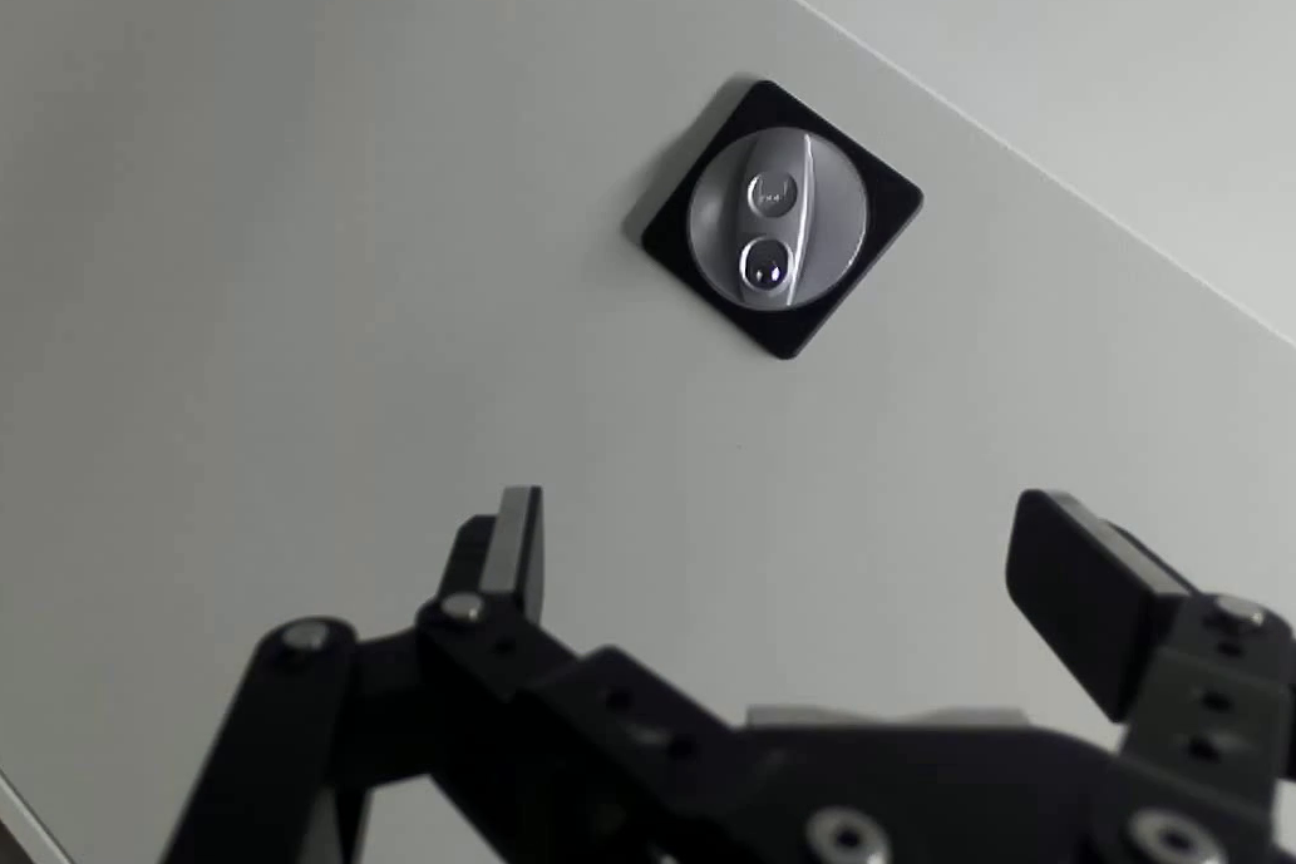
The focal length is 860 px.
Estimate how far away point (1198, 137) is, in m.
0.341
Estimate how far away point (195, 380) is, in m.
0.484
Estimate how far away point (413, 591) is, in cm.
45.1
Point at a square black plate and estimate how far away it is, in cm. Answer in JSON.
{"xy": [787, 332], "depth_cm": 38.8}
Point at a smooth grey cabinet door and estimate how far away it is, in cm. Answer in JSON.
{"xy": [315, 339], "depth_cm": 46.1}
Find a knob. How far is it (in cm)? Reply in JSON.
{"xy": [779, 217], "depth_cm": 37.3}
